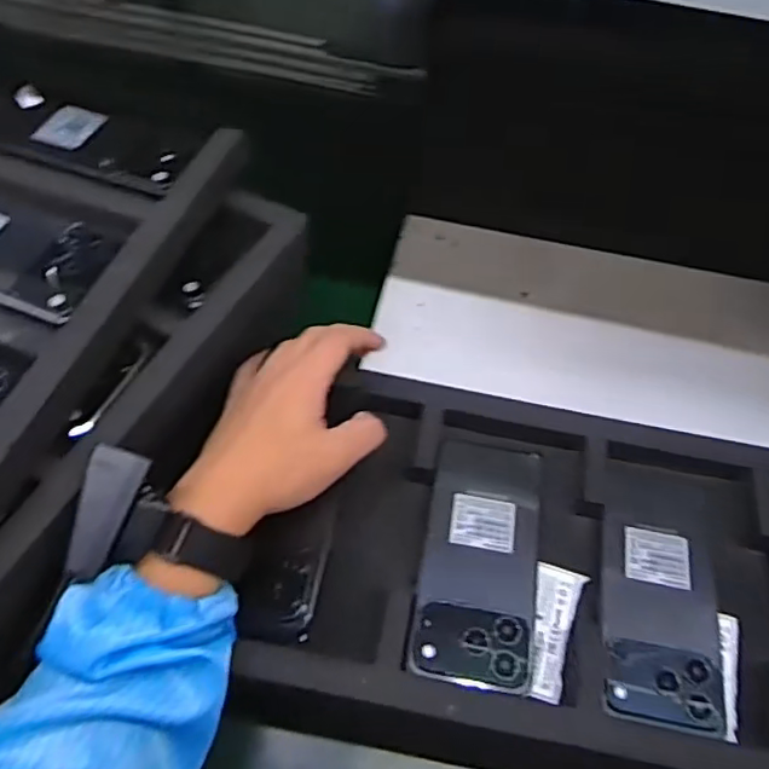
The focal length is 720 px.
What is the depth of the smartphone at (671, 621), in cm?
44.6
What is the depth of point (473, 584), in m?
0.46
